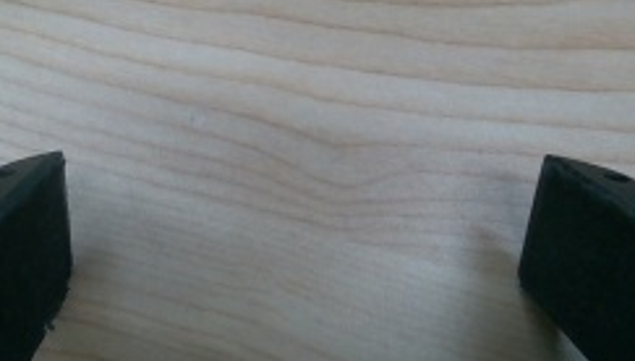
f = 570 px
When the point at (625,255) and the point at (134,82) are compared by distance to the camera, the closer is the point at (625,255).
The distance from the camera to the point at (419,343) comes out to 10.0 centimetres.
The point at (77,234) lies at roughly 10.1 centimetres from the camera.
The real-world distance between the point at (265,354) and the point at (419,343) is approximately 2.6 centimetres.
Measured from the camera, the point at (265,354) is 9.6 centimetres away.
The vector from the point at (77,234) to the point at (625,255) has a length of 8.6 centimetres.
